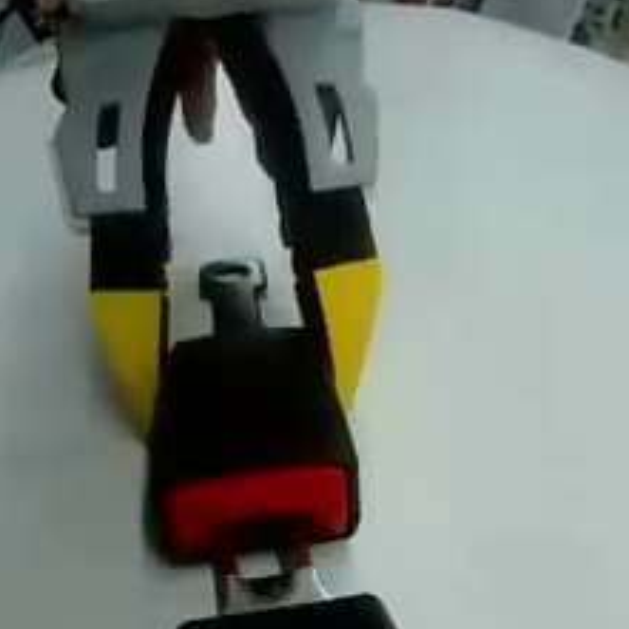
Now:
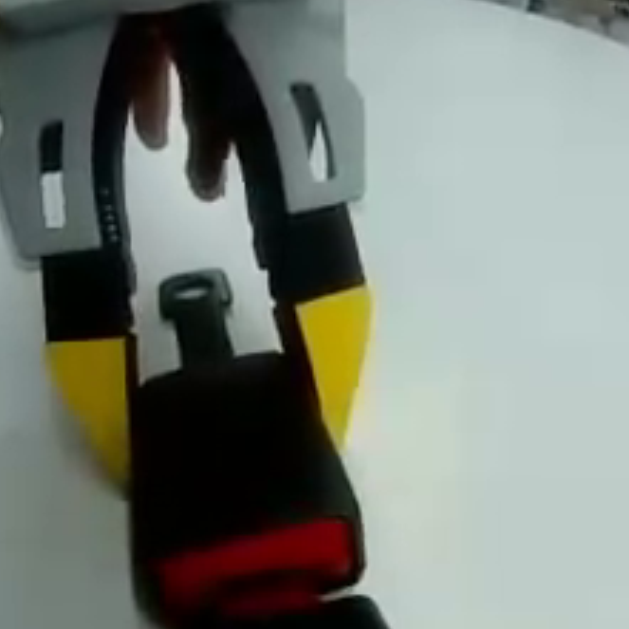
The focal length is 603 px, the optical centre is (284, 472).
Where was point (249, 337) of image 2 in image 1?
[275, 313]
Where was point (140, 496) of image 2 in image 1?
[159, 444]
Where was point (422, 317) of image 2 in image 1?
[439, 311]
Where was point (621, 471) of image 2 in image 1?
[616, 459]
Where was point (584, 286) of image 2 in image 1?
[597, 295]
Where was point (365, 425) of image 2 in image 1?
[373, 393]
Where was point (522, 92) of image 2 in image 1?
[557, 117]
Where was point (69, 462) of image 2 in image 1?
[97, 411]
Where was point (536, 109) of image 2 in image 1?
[569, 133]
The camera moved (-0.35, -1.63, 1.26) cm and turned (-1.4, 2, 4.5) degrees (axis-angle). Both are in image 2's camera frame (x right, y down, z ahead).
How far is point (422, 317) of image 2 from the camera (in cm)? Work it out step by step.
Same point in image 1: (439, 311)
Lens distortion: too large to triangulate
Estimated depth ≈ 22.1 cm
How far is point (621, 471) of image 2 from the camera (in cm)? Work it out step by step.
Same point in image 1: (616, 459)
Lens distortion: too large to triangulate
Estimated depth ≈ 16.7 cm
